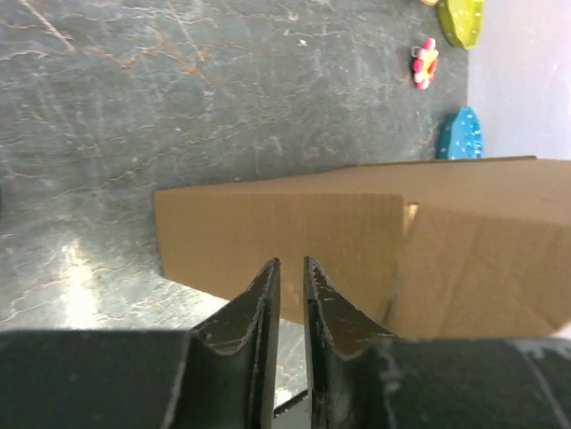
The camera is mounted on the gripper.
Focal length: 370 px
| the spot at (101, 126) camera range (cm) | 22.3 |
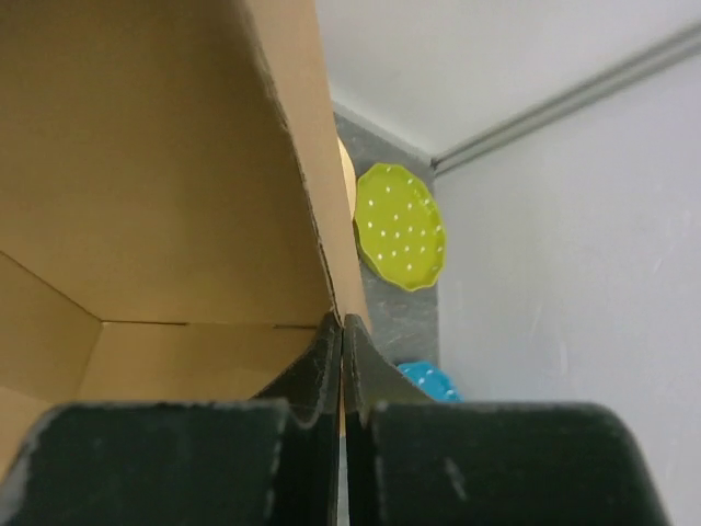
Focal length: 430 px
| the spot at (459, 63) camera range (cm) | 57.7 |
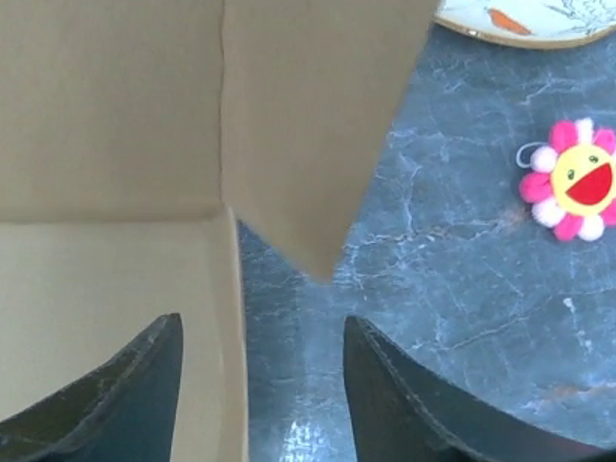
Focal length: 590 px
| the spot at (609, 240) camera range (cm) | 34.8 |
